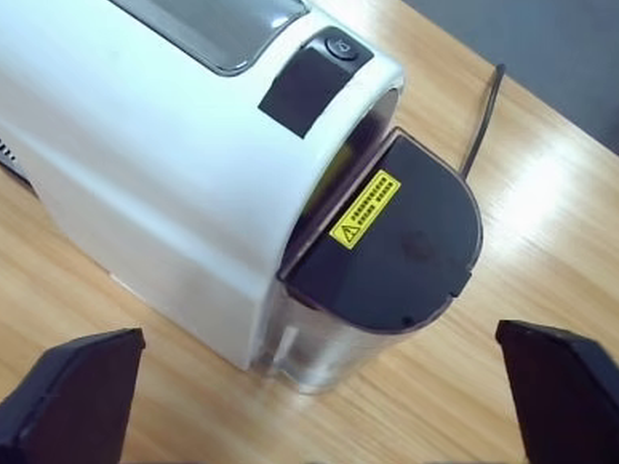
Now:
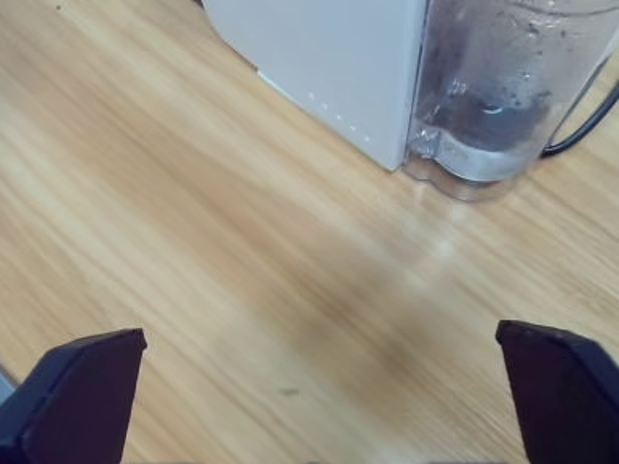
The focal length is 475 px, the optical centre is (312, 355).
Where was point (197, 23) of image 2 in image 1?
[44, 221]
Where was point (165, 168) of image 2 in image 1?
[14, 371]
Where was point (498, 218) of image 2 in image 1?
[333, 406]
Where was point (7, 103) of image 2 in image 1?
out of view
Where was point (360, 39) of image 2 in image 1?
[214, 306]
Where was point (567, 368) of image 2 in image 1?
on the gripper
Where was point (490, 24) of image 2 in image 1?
[318, 333]
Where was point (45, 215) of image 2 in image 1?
out of view
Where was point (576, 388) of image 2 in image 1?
on the gripper
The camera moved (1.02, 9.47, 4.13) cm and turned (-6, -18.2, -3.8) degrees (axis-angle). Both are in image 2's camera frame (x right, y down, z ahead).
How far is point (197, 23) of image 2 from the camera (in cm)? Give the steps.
Match in image 1: (44, 221)
Lens distortion: small
With the camera's turn undone = (44, 221) rotated by (6, 18.2, 3.8) degrees = (222, 172)
Shift in y = 172 - 23 = 149 px
Pixels from centre = 172 - 355 = -183 px
Depth = (focal length × move down - pixels from centre × move ahead) / shift = (475 × 9.47 - (-183) × 4.13) / 149 = (4498.25 - (-755.79)) / 149 = 5254.04 / 149 = 35.3 cm
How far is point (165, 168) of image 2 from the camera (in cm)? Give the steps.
Match in image 1: (14, 371)
Lens distortion: small
With the camera's turn undone = (14, 371) rotated by (6, 18.2, 3.8) degrees = (195, 309)
Shift in y = 309 - 168 = 141 px
Pixels from centre = 309 - 355 = -46 px
Depth = (focal length × move down - pixels from centre × move ahead) / shift = (475 × 9.47 - (-46) × 4.13) / 141 = (4498.25 - (-189.98)) / 141 = 4688.23 / 141 = 33.2 cm
